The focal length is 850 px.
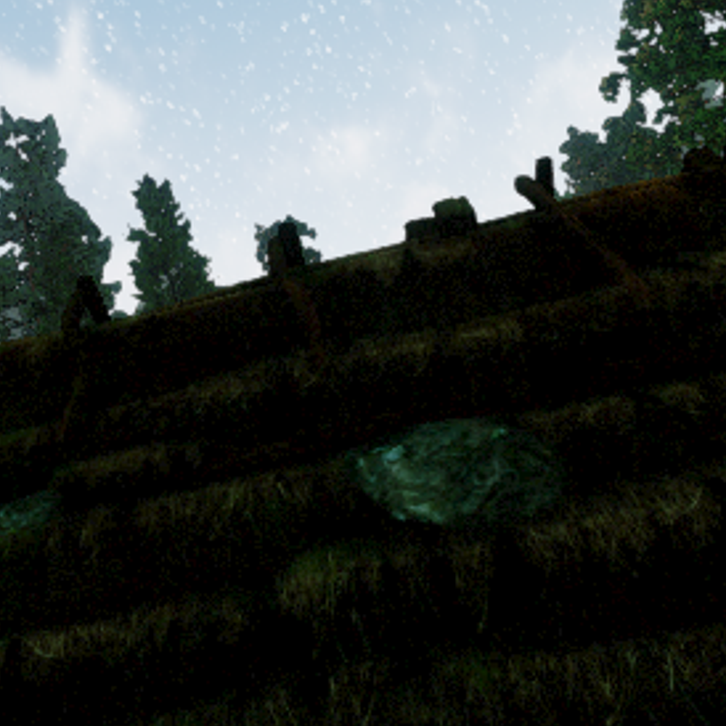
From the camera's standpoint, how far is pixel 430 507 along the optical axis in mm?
4118

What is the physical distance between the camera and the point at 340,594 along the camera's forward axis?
388 centimetres

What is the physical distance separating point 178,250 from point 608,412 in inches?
2589

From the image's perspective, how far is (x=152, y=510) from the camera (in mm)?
4555

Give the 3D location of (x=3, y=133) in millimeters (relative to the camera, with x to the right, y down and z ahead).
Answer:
(-30409, -19214, 70635)

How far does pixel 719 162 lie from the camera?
23.5 feet

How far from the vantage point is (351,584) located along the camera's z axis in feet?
12.8

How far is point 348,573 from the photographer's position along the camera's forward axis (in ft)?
13.0

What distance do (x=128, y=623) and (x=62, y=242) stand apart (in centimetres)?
6525

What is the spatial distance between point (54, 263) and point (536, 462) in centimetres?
6464

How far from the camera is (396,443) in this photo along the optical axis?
15.2ft

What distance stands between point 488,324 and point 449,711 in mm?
2861

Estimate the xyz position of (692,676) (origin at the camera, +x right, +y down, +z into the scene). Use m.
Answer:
(1.23, 1.21, 3.35)

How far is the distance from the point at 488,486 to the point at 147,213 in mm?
69088

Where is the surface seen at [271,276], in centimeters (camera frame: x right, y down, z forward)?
(-73, -63, 659)

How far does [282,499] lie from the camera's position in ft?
14.9

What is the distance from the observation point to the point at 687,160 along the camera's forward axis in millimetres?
7320
